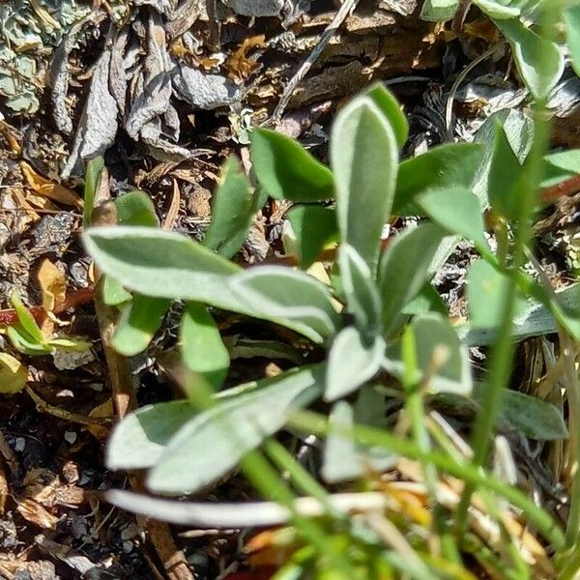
**Question:** What depth would a depth sensor at the camera report for the fuzzy leaf at pixel 203,276? In mm, please. Just the number.
**Answer:** 147

**Question:** Estimate the true distance between the rosette of leaves at pixel 297,294 and the dry brown leaf at pixel 49,188. In mm, please. Just the number.
**Answer:** 48

**Question:** The green stem at pixel 440,463 is it farther from camera than the dry brown leaf at pixel 49,188? True or false?
**Answer:** False.

**Question:** Check: the rosette of leaves nearer than 300mm to camera? True or false?
**Answer:** True.

**Question:** Depth reading at pixel 1,334? In mm, please. Just the number.
**Answer:** 175

